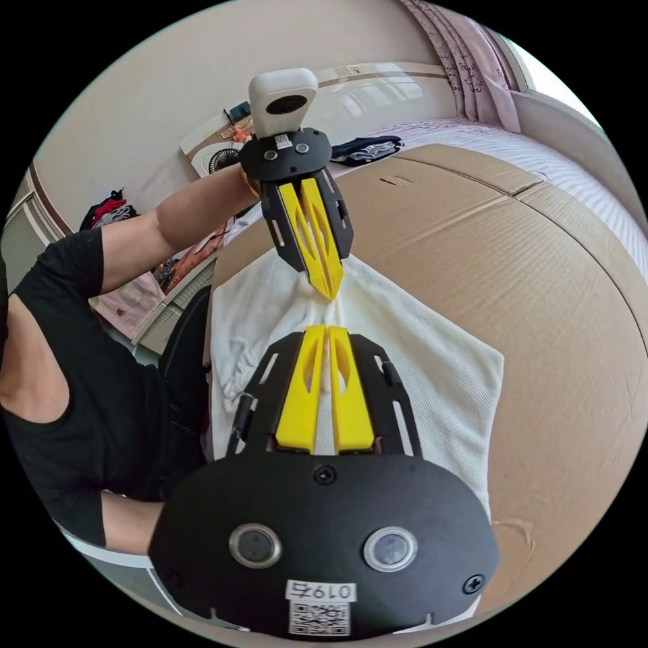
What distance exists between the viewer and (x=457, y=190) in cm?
40.2

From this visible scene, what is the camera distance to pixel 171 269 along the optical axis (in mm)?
1558

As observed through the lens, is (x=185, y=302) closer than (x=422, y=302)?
No

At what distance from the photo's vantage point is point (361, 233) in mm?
449

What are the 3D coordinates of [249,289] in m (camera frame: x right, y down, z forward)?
(-0.200, -0.114, 0.483)

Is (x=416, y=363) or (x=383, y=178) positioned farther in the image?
(x=383, y=178)

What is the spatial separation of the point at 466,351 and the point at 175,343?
0.981 metres

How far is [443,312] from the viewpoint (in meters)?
0.266

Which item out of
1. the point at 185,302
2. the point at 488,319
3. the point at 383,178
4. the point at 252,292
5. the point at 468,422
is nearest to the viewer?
the point at 468,422

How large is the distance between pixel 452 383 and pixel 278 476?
235 mm

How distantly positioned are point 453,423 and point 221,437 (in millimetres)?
397

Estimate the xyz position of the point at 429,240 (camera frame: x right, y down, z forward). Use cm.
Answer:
(23.5, -20.1, 35.1)

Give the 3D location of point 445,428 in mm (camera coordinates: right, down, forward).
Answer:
(149, 117, 184)

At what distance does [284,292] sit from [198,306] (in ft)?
1.828

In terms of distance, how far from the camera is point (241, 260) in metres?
0.667

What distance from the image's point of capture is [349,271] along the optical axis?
362 mm

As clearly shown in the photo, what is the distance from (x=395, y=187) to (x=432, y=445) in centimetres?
74.3

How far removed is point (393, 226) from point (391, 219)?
38 millimetres

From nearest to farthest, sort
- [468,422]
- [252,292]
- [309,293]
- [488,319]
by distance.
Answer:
1. [468,422]
2. [488,319]
3. [309,293]
4. [252,292]

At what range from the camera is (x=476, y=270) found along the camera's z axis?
0.899 feet

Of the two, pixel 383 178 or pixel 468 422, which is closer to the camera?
pixel 468 422

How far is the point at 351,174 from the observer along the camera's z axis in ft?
2.419

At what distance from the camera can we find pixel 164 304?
1.357 m
